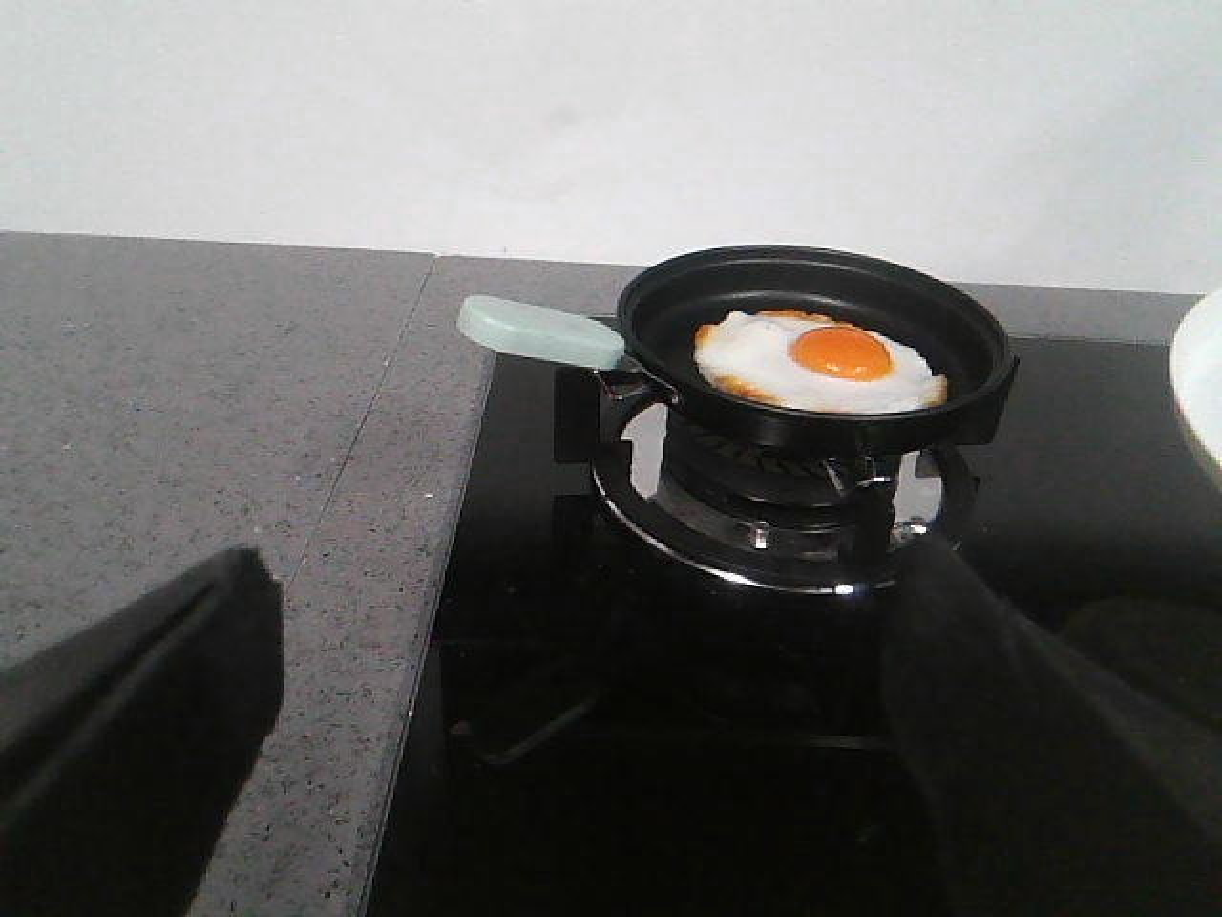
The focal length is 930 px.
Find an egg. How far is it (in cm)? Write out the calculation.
Pixel: (804, 362)
Edges: (696, 344), (945, 383)
Size in pixels = √((945 − 696)² + (383 − 344)²) = 252 px
Real size ≈ 10.7 cm
Depth = focal length × real size ÷ size in pixels = 930 × 10.7 ÷ 252 = 39.5 cm
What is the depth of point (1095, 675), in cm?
7.8
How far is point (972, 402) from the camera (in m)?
0.351
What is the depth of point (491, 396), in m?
0.513
